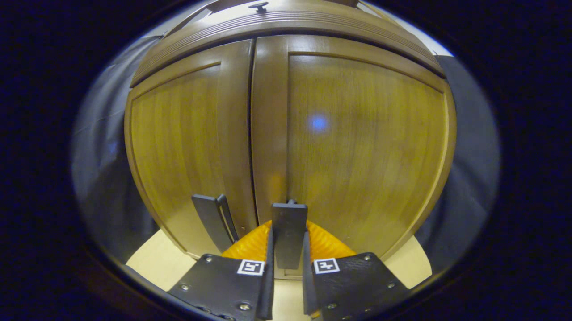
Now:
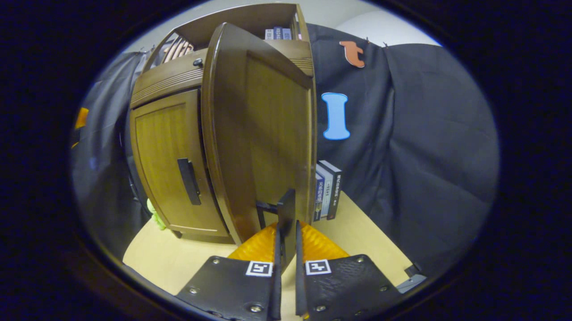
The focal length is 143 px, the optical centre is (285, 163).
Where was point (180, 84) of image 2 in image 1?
moved
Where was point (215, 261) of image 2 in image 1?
on the gripper
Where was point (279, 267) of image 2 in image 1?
on the gripper
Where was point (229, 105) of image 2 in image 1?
moved
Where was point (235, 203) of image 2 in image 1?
moved
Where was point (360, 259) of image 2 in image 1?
on the gripper
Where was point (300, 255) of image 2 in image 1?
on the gripper
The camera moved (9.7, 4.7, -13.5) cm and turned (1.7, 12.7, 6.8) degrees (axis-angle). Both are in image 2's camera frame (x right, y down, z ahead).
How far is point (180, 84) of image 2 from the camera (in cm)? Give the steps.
Same point in image 1: it moved, so can't triangulate
Depth by eye ≈ 11.8 cm
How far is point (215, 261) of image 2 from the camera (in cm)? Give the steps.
Same point in image 1: it moves with the camera, so can't triangulate
Depth by eye ≈ 5.9 cm
